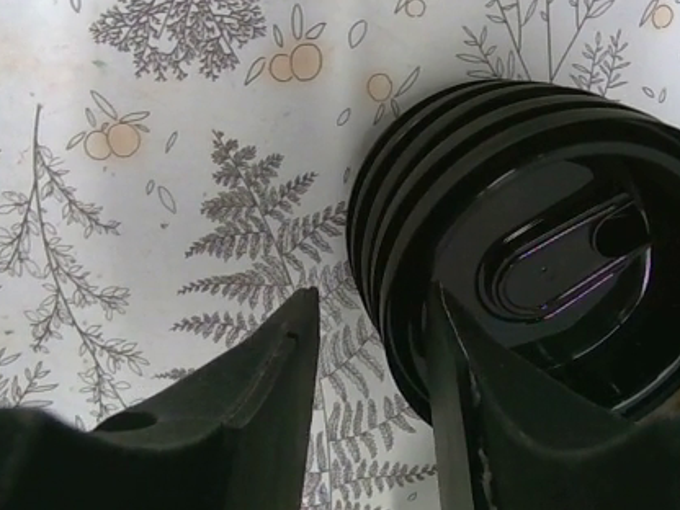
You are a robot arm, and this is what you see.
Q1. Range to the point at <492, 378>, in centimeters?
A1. The point at <492, 378> sits about 9.2 cm away.

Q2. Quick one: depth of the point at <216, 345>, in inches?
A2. That's 8.6 in.

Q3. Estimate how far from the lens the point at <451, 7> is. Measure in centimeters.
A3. It's about 19.3 cm away.

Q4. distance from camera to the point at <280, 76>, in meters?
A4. Maybe 0.195 m.

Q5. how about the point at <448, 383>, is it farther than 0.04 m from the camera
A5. yes

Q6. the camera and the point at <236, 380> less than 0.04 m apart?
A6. no

